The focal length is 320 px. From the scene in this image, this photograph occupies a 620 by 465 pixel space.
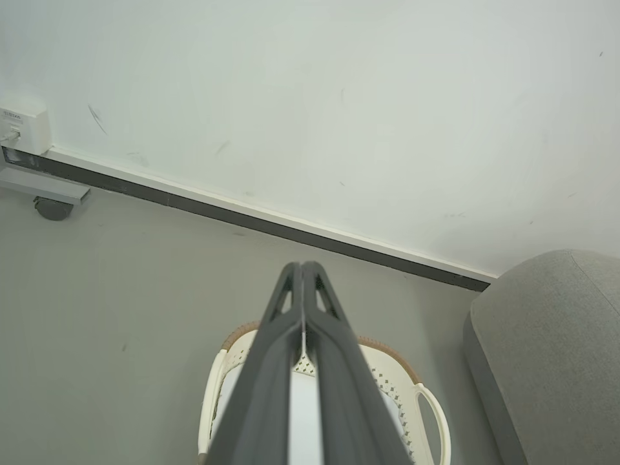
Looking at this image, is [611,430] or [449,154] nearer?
[611,430]

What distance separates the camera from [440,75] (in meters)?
0.602

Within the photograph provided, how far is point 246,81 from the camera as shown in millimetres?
607

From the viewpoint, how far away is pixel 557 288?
1.730ft

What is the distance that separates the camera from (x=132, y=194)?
0.751 meters

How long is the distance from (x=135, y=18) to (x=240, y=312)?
1.868ft

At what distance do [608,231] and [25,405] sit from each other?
4.128 ft

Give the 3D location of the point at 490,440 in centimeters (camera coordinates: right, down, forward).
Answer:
(35.0, 40.3, 59.2)

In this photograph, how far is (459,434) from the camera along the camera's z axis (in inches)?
22.98

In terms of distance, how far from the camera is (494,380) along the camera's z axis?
0.574 metres

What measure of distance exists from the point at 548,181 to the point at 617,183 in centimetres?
16.4

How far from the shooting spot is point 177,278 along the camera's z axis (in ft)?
2.058

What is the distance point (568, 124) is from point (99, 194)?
1036 mm

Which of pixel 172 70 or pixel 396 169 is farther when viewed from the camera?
pixel 396 169

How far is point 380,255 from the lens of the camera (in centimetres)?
86.9

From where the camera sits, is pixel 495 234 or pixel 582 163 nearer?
pixel 582 163

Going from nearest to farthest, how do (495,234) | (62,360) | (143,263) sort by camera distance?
(62,360) < (143,263) < (495,234)

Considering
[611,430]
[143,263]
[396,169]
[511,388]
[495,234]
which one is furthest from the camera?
[495,234]

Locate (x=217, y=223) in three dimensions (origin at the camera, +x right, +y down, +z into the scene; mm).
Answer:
(-234, -24, 795)

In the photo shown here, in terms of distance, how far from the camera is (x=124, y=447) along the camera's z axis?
1.282ft

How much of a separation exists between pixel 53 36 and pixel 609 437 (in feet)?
3.521

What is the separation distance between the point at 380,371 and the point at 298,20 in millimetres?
602

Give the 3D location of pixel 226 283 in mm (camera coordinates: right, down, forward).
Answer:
(-179, 109, 663)
